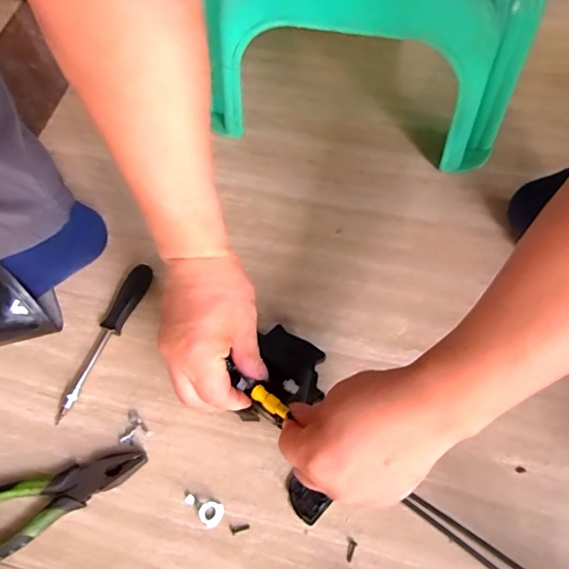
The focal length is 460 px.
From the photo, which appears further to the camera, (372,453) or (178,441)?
(178,441)

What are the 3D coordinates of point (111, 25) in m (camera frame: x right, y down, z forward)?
(-0.091, -0.137, 0.246)

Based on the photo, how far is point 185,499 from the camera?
0.408 m

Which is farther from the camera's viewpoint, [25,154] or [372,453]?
[25,154]

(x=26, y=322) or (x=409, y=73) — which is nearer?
(x=26, y=322)

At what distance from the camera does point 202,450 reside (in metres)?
0.429

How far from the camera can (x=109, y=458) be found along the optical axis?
416mm

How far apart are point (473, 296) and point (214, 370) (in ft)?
0.941

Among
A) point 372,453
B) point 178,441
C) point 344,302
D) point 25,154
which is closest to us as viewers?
point 372,453

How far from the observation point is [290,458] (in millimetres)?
307

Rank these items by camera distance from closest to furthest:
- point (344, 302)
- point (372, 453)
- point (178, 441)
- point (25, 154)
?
point (372, 453)
point (25, 154)
point (178, 441)
point (344, 302)

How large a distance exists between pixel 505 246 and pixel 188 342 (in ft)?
1.158

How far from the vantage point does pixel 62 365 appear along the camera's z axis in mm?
465

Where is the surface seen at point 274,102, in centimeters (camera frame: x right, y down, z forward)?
(-1.4, -24.4, 62.2)

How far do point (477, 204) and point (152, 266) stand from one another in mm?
373

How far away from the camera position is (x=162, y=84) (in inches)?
10.66

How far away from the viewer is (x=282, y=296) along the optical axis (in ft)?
1.624

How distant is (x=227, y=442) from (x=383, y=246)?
26.1 cm

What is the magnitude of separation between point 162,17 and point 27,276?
297 mm

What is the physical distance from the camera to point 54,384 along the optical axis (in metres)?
0.458

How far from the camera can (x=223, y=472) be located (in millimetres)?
420

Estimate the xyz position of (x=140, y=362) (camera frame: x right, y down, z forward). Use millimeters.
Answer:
(-143, 77, 463)

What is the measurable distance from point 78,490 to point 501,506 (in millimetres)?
367
